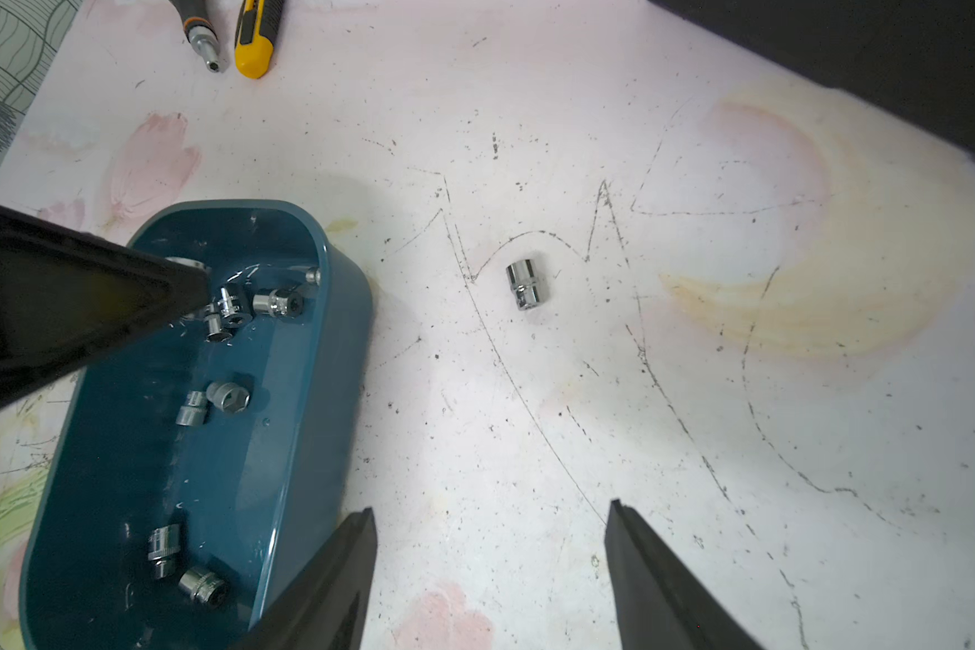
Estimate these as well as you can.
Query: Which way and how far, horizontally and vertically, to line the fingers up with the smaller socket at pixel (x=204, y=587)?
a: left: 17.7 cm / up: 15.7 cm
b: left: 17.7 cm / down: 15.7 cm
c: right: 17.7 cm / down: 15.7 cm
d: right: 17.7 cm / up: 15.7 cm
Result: b: left: 17.7 cm / down: 15.7 cm
